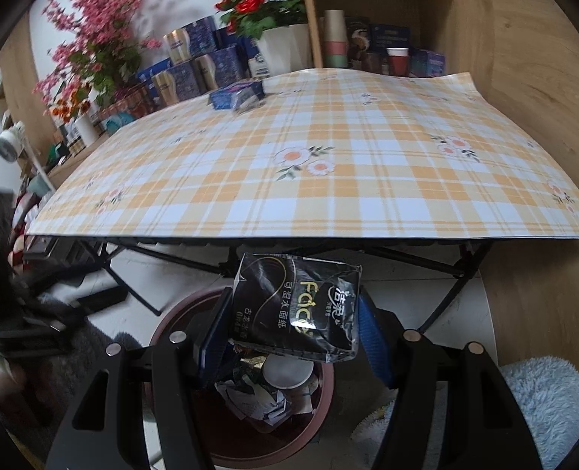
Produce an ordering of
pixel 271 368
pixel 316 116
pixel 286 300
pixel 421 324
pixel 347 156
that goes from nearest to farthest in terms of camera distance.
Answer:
pixel 286 300 → pixel 347 156 → pixel 316 116 → pixel 271 368 → pixel 421 324

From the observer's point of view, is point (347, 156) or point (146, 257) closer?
point (347, 156)

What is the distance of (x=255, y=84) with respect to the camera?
1.288ft

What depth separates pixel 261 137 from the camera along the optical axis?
27.8 centimetres

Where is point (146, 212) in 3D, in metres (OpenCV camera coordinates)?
(-0.153, -0.024, 0.214)

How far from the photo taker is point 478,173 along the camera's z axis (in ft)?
0.583

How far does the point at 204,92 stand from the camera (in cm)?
77.5

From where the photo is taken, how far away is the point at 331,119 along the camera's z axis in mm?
290

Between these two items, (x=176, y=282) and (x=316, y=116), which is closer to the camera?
(x=316, y=116)

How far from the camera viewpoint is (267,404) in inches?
10.98

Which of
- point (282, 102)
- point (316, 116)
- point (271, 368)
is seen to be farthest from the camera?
point (282, 102)

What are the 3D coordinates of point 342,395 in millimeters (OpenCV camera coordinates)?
(128, 394, 463)

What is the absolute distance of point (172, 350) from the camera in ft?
0.215

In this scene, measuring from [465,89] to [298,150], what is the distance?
59.2 cm

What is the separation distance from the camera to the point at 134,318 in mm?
680

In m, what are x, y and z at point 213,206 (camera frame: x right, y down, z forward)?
(-0.068, -0.026, 0.199)

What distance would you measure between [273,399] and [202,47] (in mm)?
1067

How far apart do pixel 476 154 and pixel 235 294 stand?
296 millimetres

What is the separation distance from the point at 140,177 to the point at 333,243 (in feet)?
0.936

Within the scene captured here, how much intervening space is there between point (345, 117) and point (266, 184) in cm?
17.4

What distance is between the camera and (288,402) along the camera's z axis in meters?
0.274

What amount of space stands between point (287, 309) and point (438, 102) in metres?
0.473

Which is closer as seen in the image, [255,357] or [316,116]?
[316,116]
